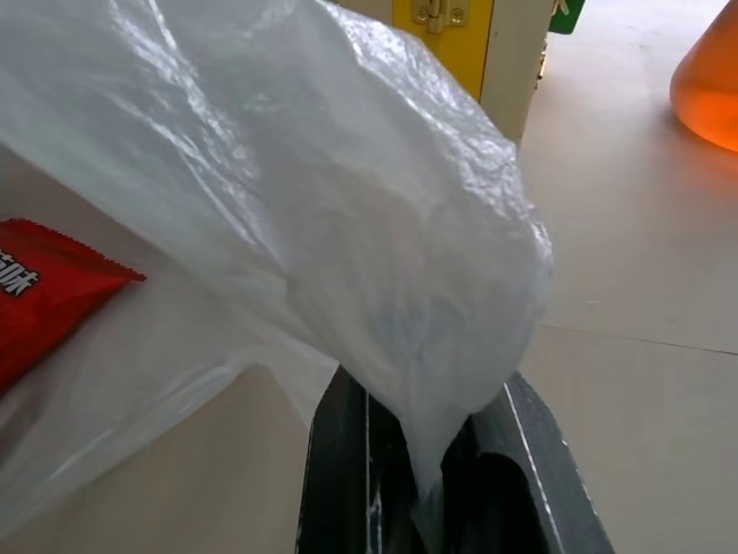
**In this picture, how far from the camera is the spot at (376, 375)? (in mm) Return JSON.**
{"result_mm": 65}

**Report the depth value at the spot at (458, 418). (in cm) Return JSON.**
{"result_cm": 6.3}

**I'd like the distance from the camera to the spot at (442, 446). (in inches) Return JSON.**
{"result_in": 2.5}

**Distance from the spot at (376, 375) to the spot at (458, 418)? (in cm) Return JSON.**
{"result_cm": 1.3}

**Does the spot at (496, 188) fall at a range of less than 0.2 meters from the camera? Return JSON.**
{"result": true}

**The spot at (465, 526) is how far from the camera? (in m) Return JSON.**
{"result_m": 0.061}

